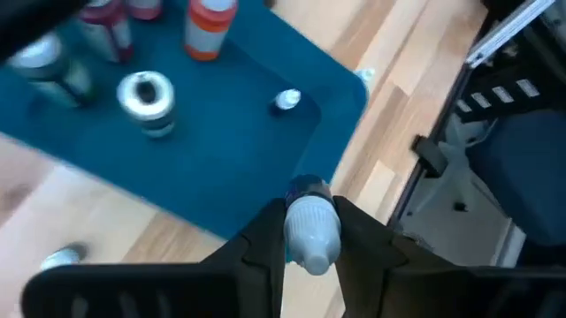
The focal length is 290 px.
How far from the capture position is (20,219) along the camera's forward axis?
22.5cm

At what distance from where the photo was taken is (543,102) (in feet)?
1.80

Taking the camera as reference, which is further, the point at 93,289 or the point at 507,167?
the point at 507,167

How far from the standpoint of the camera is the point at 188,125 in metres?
0.28

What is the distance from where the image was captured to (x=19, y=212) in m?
0.23

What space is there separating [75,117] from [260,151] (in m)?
0.17

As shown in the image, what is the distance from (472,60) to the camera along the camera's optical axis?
17.45 inches

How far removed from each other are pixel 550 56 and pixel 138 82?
0.66m

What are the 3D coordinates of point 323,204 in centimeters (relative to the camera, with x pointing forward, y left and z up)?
(9.5, -1.3, -1.4)

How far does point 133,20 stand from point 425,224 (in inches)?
54.36

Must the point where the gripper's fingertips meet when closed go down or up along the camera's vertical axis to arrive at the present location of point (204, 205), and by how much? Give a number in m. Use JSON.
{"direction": "down", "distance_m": 0.024}

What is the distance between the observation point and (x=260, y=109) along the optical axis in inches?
12.15

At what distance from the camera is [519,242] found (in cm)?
148.7

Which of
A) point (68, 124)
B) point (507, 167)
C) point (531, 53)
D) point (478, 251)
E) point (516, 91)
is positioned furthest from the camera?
point (478, 251)

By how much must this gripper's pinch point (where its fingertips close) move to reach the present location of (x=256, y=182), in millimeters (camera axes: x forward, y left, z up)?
(192, 40, -3)

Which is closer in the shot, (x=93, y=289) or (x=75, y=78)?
(x=93, y=289)

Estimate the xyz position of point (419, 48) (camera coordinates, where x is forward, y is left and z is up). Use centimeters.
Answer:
(40.7, -19.2, 16.3)

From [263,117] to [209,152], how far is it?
69 millimetres

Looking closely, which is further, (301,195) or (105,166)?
(105,166)

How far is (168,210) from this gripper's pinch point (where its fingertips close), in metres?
0.20

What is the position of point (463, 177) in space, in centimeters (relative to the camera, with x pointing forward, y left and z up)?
(142.6, -89.6, -8.1)

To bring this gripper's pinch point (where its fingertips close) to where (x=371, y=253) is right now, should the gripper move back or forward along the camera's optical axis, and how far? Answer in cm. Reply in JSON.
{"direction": "back", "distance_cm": 4.3}

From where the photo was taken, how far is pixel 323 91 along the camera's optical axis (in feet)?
1.03

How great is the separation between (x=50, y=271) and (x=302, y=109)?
0.31 meters

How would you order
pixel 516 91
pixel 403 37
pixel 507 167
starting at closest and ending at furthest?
pixel 403 37, pixel 516 91, pixel 507 167

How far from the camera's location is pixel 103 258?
24.5 cm

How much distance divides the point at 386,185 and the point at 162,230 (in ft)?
0.88
